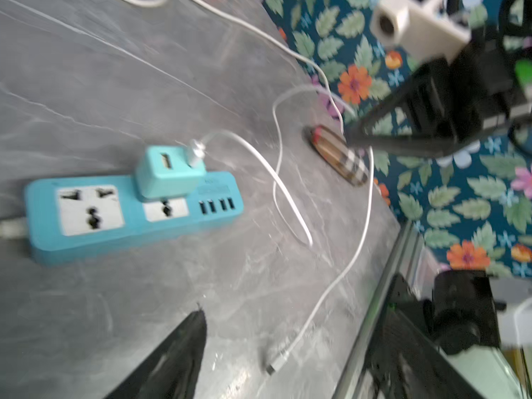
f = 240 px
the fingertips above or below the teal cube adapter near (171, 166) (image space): below
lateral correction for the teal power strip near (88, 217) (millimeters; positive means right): -150
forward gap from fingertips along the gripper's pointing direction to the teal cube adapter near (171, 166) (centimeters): 10.4
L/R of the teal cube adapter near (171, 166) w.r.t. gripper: left
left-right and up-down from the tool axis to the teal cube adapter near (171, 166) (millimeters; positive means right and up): [-97, 21]
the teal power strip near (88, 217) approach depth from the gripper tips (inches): 3.2
